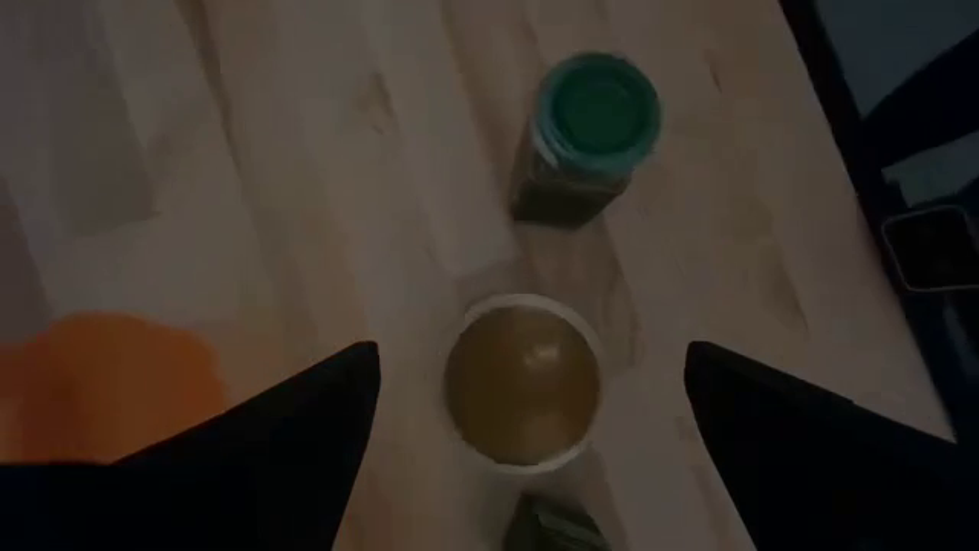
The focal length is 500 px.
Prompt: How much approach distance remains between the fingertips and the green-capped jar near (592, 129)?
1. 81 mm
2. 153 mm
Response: 1

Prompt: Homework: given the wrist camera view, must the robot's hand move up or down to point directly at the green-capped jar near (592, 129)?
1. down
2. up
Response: 2

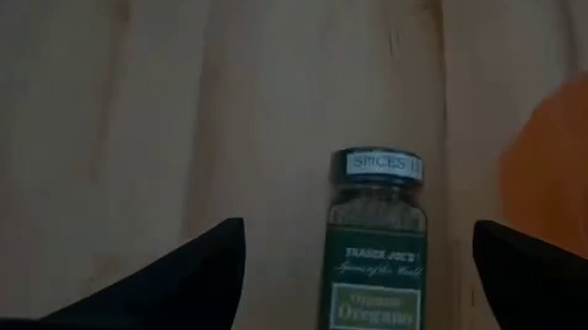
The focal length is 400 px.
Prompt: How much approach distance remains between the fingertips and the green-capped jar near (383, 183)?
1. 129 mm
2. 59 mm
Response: 2

